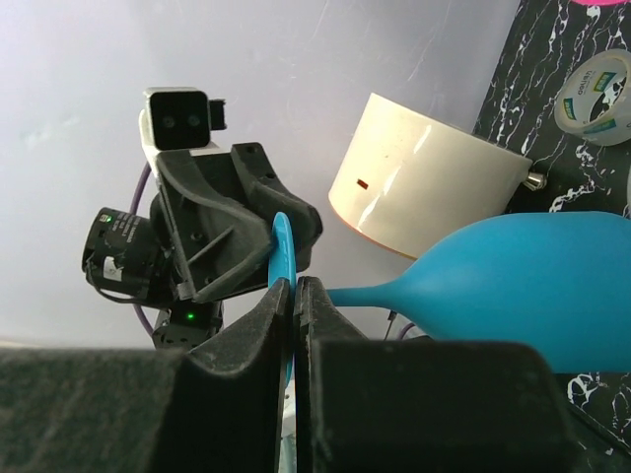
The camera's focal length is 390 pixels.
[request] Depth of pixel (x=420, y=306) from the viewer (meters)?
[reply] approx. 0.173 m
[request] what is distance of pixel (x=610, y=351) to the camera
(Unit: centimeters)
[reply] approx. 16.0 cm
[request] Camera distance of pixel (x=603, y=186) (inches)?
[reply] approx. 17.5 in
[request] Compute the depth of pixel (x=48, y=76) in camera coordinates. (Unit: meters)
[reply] approx. 0.589 m
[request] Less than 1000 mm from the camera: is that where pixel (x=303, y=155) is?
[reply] yes
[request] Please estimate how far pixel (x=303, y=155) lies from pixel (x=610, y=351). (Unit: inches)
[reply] approx. 23.4 in
